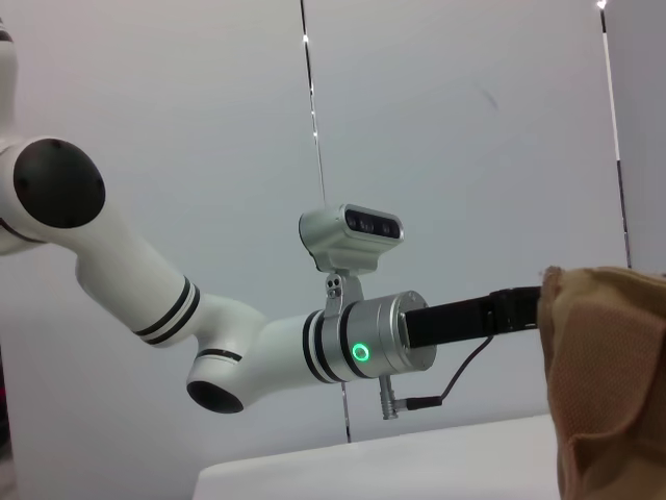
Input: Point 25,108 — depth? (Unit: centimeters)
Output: 80.3 centimeters
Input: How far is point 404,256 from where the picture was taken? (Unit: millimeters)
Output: 861 millimeters
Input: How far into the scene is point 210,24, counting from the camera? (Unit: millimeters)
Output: 818 millimeters
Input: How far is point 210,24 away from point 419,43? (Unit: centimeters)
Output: 27.3 centimeters
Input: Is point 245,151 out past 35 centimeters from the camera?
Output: yes
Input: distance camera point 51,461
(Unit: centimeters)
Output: 80.9 centimeters
